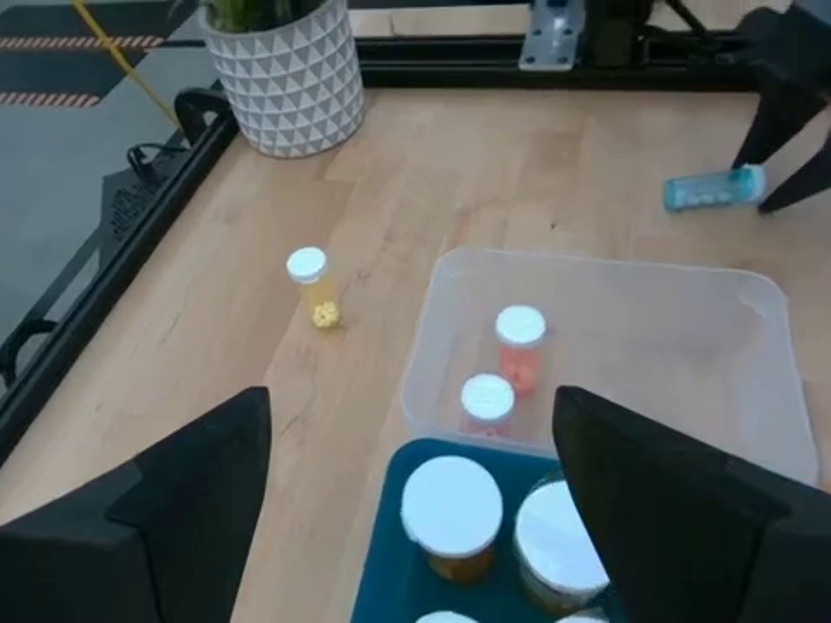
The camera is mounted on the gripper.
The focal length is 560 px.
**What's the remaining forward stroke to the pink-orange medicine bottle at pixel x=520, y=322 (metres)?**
0.19 metres

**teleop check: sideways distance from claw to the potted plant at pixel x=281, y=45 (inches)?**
left by 3 inches

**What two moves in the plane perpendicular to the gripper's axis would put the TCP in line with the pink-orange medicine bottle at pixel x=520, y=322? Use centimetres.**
right by 7 centimetres, down by 5 centimetres

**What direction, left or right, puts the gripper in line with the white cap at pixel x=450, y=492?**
right

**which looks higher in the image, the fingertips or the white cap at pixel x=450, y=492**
the fingertips

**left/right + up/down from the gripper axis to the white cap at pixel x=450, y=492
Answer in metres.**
right by 0.03 metres, down by 0.11 metres

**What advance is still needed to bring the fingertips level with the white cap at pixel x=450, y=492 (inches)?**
4 inches

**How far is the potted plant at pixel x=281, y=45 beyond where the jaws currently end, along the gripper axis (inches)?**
16 inches

